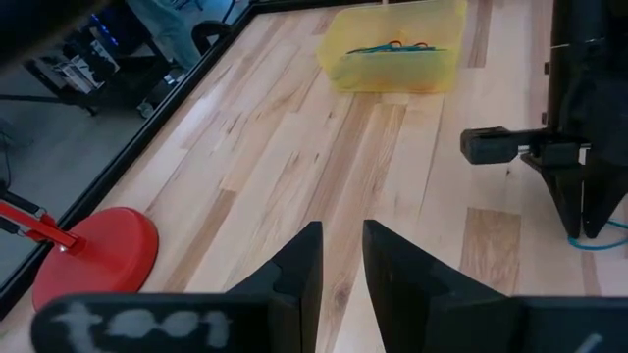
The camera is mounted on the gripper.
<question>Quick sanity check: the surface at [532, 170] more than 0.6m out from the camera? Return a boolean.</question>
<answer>False</answer>
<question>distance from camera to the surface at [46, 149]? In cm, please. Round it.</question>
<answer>231cm</answer>
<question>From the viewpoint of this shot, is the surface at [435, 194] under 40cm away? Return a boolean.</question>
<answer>True</answer>
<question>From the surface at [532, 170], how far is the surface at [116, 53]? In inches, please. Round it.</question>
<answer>134in</answer>
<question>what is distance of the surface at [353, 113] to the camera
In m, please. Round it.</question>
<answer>0.45m</answer>
